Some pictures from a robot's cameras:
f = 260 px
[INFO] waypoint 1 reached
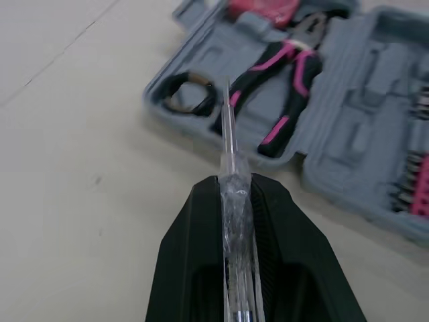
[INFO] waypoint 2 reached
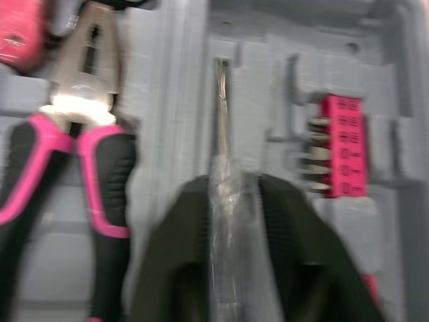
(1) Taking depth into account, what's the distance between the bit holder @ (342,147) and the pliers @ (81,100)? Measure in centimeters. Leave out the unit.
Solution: 11.3
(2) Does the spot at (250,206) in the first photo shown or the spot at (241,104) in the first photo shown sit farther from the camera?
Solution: spot at (241,104) in the first photo shown
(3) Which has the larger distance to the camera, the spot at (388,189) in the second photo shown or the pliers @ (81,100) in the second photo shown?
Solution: spot at (388,189) in the second photo shown
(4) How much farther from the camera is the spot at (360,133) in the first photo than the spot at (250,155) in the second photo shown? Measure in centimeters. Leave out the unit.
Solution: 6.9
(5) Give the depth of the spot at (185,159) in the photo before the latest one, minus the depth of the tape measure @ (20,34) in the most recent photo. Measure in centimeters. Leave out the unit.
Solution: 8.5
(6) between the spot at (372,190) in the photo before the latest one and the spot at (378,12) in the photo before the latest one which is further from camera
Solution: spot at (378,12) in the photo before the latest one
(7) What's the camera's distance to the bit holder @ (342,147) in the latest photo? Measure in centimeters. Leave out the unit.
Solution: 11.7
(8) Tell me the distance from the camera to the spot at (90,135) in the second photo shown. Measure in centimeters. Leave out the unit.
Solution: 10.3
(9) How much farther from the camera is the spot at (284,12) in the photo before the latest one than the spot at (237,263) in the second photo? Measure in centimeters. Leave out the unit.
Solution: 13.9
